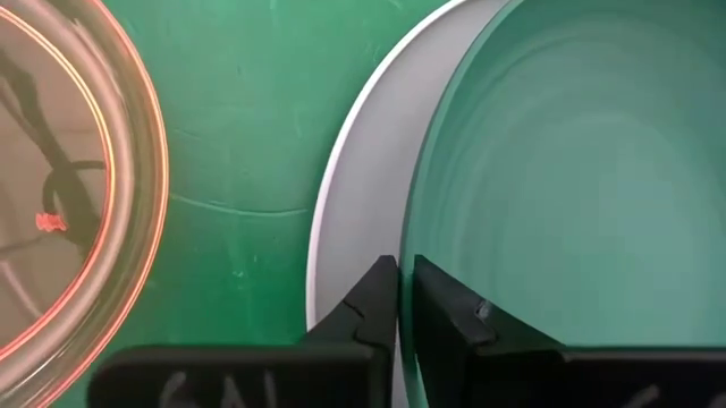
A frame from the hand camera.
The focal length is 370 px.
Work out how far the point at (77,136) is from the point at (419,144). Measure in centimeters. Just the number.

11

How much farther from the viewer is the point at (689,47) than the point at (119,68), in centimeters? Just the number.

5

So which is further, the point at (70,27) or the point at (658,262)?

point at (658,262)

